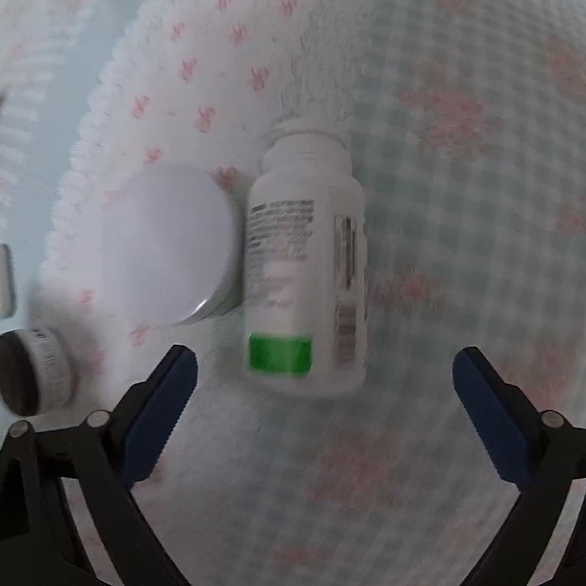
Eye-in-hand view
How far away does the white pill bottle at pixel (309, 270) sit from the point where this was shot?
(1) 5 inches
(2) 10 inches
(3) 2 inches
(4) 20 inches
1

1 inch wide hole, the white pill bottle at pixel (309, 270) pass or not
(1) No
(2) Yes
1

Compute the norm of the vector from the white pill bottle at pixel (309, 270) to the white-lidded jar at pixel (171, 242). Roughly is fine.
2 inches.

